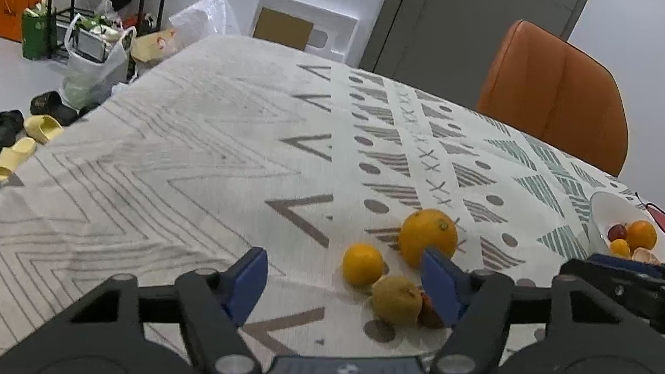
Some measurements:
[request] How wide is the dull yellow fruit near (x=396, y=299) from the gripper's point of view? (Unit: centimetres) Reply in plain English.
[reply] Around 2.7 cm across.
[request] Guess how far the dull yellow fruit near (x=396, y=299) is from the lens. (Unit: centimetres) Reply in plain English.
[reply] The dull yellow fruit near (x=396, y=299) sits about 19.0 cm away.
[request] What depth does the camera see the white bowl near (x=610, y=210) at? (Unit: centimetres) Reply in plain English.
[reply] 36.9 cm, roughly.
